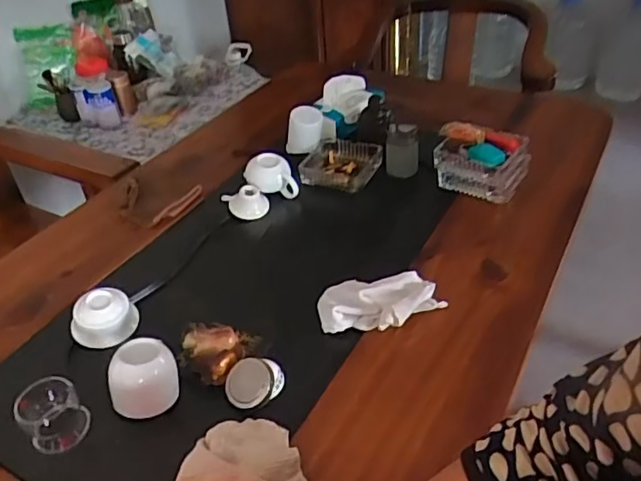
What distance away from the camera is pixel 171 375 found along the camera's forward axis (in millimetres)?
661

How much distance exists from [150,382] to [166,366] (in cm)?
2.5

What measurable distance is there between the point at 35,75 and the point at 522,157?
4.518 feet

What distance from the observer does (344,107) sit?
1.110 metres

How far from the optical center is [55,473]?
0.596 meters

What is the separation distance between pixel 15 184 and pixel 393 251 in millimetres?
1148

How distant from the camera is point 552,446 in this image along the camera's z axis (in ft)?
1.199

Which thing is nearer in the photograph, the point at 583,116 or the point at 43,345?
the point at 43,345

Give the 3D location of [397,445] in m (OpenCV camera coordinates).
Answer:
(0.081, 0.216, 0.605)

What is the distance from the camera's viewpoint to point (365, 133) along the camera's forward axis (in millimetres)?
1059

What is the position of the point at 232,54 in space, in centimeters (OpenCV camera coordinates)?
(-33.3, -70.2, 216.8)

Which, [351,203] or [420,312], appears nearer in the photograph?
[420,312]

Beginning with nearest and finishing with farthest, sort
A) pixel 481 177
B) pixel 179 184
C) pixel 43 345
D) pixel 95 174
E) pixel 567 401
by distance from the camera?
pixel 567 401 → pixel 43 345 → pixel 481 177 → pixel 179 184 → pixel 95 174

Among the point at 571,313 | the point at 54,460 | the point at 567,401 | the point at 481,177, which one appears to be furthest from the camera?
the point at 571,313

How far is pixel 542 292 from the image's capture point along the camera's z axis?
0.775m

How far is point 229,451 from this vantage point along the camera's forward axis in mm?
561

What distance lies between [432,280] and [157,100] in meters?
1.214

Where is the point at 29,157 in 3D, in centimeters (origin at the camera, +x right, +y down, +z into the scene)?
(-65.7, -18.8, 129.3)

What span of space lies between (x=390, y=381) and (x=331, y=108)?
61.6 cm

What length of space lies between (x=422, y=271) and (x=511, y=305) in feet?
0.408

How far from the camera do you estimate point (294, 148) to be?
1.100m

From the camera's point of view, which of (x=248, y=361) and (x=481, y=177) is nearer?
(x=248, y=361)

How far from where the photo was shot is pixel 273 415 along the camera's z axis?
0.650m
